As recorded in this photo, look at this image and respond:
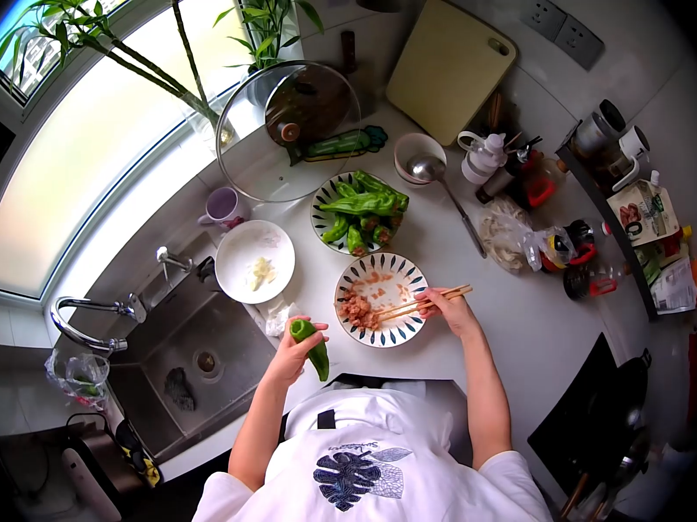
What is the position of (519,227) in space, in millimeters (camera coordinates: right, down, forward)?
(408, -79, 544)

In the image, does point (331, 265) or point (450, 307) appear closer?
point (450, 307)

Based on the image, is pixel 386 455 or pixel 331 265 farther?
pixel 331 265

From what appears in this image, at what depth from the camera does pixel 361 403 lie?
41.7cm

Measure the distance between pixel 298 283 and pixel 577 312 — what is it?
2.673ft

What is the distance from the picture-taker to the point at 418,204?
67.6 cm

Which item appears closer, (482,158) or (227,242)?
(482,158)

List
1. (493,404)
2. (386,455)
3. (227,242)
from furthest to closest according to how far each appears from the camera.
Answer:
(227,242) → (493,404) → (386,455)

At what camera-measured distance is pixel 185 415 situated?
2.372ft

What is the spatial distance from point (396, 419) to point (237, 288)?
0.453 m

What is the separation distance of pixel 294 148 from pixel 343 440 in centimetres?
62.8

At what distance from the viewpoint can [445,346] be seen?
1.936 feet

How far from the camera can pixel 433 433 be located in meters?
0.389

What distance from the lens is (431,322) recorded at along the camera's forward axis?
0.590 meters

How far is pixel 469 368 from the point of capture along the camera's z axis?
16.96 inches

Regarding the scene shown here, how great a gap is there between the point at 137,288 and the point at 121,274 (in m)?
0.070

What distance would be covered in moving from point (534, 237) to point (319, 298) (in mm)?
514

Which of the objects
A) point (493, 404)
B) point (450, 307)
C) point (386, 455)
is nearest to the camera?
point (386, 455)

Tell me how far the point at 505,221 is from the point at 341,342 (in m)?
0.484

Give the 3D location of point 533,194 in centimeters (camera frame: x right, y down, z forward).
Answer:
(47.3, -16.7, 54.8)

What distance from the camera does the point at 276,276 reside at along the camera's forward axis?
0.618 metres

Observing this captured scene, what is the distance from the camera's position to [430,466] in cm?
21.7

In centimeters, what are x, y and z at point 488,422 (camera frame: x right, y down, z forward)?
(23.8, 27.2, 34.7)
